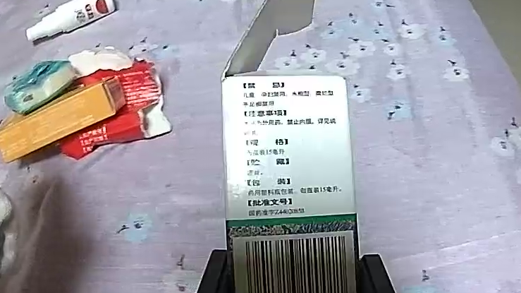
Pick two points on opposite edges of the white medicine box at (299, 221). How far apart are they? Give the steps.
Actual span ~ 3.4 cm
Opposite edges: (225, 226), (357, 218)
Apparent span = sqrt((357 - 225)**2 + (226 - 218)**2) = 132 px
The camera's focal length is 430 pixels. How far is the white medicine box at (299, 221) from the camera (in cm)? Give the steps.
Distance from the camera = focal length * actual span / apparent span = 430 * 3.4 / 132 = 11.1 cm
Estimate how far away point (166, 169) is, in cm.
28.8
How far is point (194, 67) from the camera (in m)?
0.35
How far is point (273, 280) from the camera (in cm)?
10.7
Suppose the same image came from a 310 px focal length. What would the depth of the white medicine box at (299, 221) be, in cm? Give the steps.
Distance from the camera = focal length * actual span / apparent span = 310 * 3.4 / 132 = 8.0 cm
